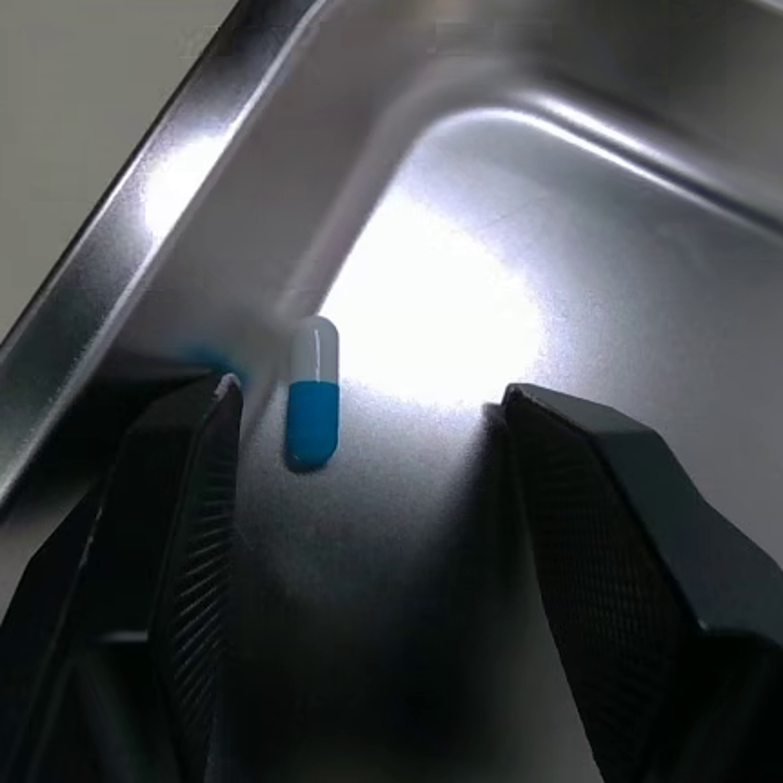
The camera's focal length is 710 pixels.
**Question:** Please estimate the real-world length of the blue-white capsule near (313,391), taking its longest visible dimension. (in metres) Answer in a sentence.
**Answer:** A ruler laid along the blue-white capsule near (313,391) would read about 0.02 m.

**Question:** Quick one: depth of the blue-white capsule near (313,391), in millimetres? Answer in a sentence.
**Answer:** The distance between the lens and the blue-white capsule near (313,391) is 102 mm.

